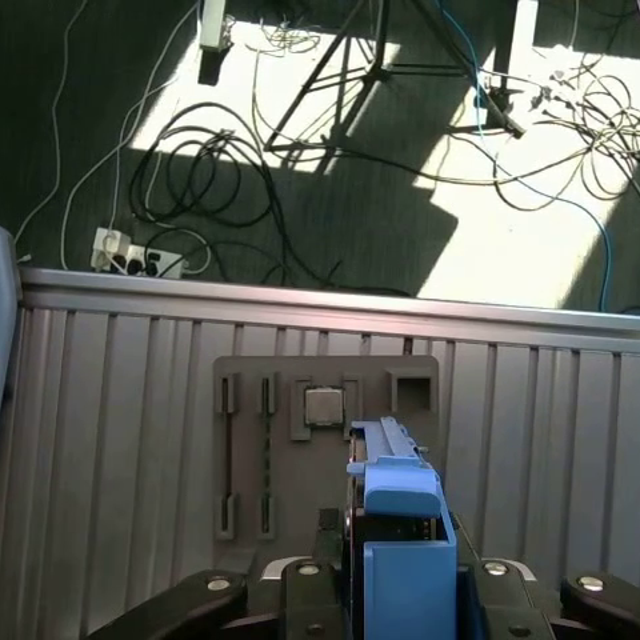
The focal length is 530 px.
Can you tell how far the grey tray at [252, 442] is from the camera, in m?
approximately 0.480 m
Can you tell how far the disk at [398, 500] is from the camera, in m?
approximately 0.123 m
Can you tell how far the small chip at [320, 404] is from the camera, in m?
approximately 0.474 m
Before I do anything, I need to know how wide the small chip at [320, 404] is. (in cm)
approximately 3.5 cm
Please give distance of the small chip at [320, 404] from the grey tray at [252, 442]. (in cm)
approximately 7.2 cm
